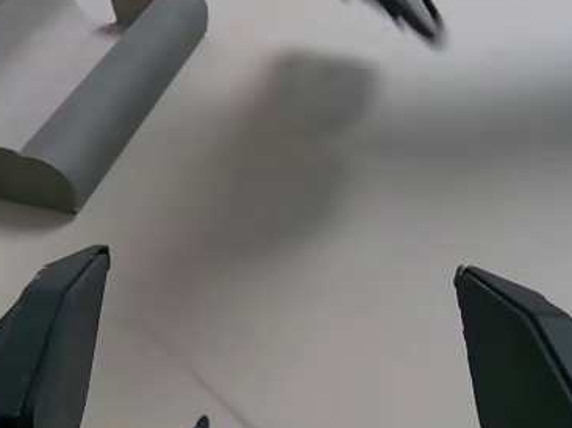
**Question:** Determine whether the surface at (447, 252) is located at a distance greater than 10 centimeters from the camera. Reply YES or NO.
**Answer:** YES

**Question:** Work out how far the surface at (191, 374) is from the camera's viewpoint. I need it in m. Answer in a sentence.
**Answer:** The estimated depth of the surface at (191, 374) from the camera is 0.197 meters.

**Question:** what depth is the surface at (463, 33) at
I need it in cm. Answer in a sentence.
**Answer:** From where the picture was taken, the surface at (463, 33) is about 35.8 centimeters away.

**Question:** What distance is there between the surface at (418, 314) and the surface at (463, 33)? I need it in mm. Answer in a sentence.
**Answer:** The direct distance between the surface at (418, 314) and the surface at (463, 33) works out to 202 millimeters.

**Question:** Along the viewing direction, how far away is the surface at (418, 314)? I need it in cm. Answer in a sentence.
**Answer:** The surface at (418, 314) has a depth from the camera of 21.7 centimeters.

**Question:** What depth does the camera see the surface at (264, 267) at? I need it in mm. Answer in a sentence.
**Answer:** Seen from the camera, the surface at (264, 267) lies at a depth of 232 millimeters.

